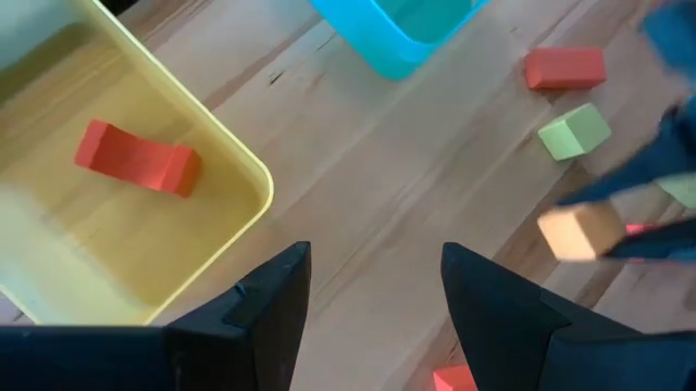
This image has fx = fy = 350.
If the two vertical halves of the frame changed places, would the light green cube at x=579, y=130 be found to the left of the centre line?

yes

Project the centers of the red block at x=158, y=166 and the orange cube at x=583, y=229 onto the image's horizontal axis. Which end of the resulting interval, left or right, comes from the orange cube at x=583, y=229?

right

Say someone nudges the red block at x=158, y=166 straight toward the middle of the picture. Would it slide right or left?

right

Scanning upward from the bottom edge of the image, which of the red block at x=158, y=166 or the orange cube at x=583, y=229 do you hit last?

the red block

